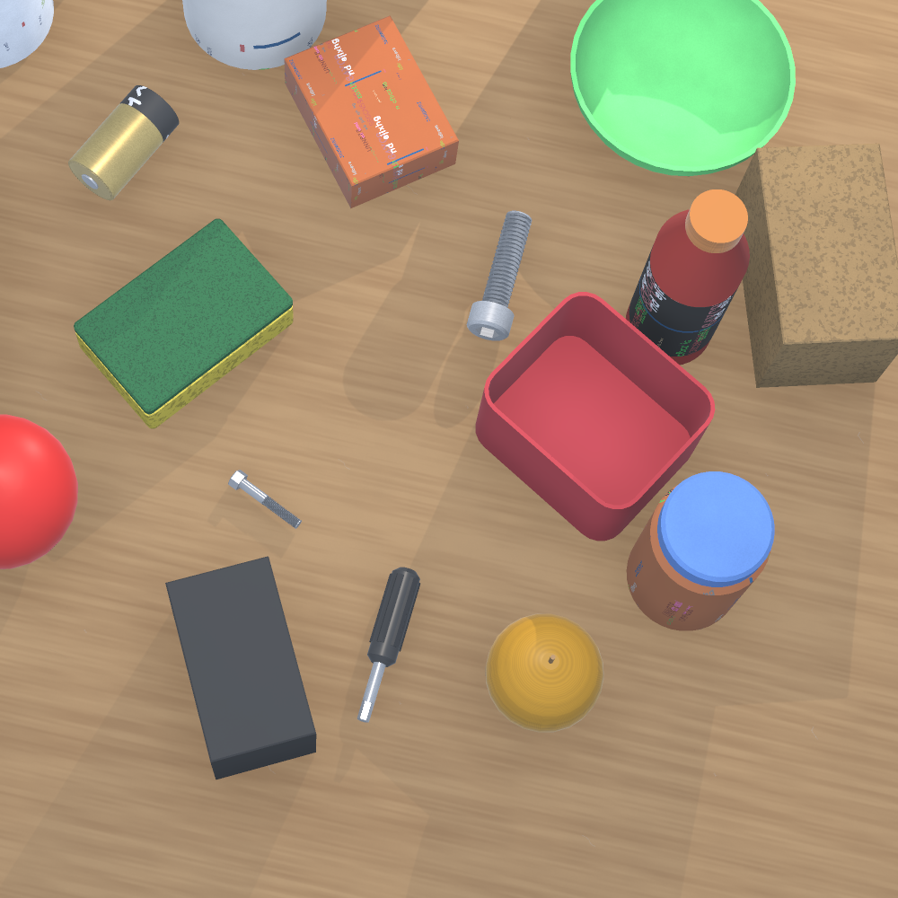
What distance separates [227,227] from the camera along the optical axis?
1.113 meters

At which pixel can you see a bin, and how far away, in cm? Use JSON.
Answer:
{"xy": [592, 415], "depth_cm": 112.2}

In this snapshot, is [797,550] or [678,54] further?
[678,54]

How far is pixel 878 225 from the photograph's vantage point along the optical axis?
1.096m

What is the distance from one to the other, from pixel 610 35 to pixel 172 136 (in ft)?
0.879

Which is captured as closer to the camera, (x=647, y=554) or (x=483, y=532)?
(x=647, y=554)

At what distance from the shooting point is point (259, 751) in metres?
1.002

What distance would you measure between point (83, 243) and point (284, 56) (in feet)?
0.535

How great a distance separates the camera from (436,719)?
1065mm

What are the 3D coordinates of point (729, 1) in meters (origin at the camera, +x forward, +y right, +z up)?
(1.181, 0.168, 0.268)

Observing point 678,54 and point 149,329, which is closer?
point 149,329

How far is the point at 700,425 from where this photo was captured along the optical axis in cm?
109.2

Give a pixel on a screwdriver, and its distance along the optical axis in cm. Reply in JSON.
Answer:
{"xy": [389, 631], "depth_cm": 106.1}

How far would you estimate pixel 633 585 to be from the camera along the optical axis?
3.528ft

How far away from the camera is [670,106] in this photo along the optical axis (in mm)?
1186

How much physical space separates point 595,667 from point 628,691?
0.054 meters

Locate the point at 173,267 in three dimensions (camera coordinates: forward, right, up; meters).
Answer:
(1.103, -0.154, 0.102)

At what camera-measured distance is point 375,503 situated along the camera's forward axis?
110.1 centimetres

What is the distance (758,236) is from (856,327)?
81mm
